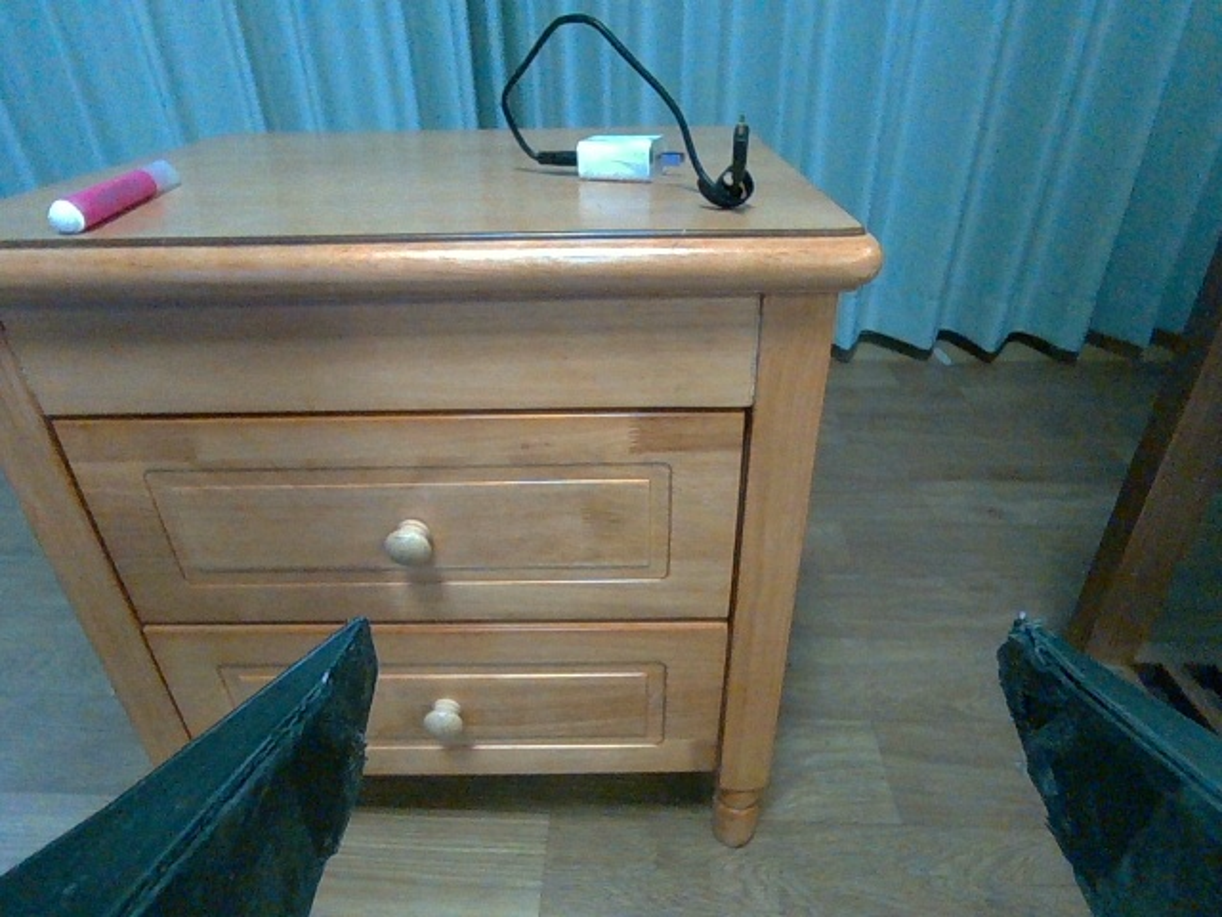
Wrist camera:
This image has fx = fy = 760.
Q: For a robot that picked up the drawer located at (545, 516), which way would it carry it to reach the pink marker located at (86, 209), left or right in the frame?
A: Left.
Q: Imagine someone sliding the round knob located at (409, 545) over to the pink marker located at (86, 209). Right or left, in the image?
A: Left.
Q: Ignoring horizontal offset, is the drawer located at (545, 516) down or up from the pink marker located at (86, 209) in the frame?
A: Down.
